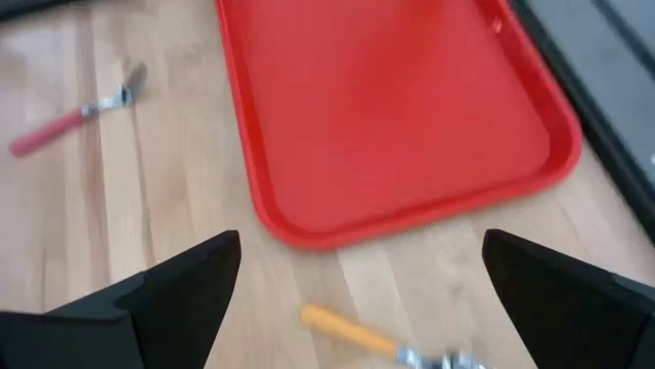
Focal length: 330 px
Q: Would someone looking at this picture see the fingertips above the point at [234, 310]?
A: yes
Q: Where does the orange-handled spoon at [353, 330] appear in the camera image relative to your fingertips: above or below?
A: below
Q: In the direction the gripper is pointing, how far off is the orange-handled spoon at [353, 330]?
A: 15 cm
